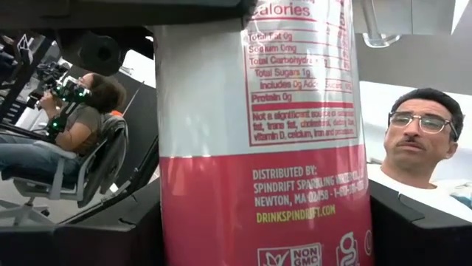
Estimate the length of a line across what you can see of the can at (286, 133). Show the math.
True size ≈ 6.0 cm
Edges: (160, 140), (362, 130)
Size in pixels = √((362 − 160)² + (140 − 130)²) = 202 px
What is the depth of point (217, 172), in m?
0.060
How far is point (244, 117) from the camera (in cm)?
6.0
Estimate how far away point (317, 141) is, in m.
0.062
